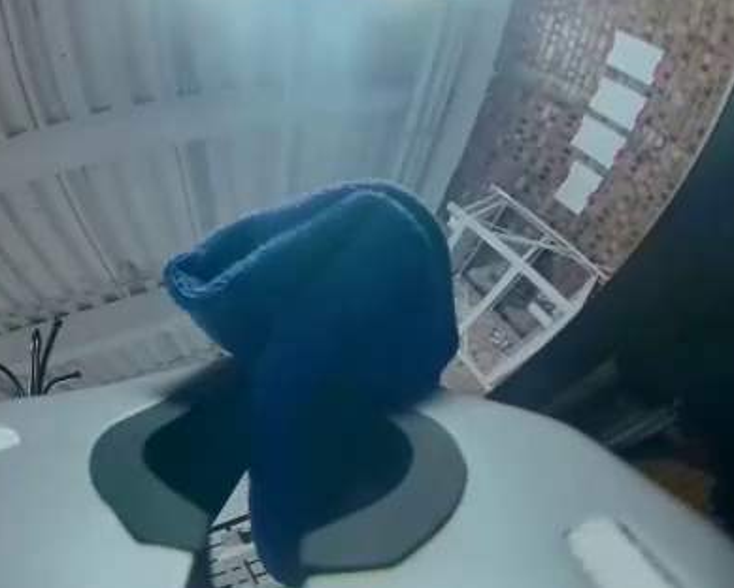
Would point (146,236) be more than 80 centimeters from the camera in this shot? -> yes
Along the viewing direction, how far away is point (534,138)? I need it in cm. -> about 172 centimeters
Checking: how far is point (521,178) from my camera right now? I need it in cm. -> about 196 centimeters
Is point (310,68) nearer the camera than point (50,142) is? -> no
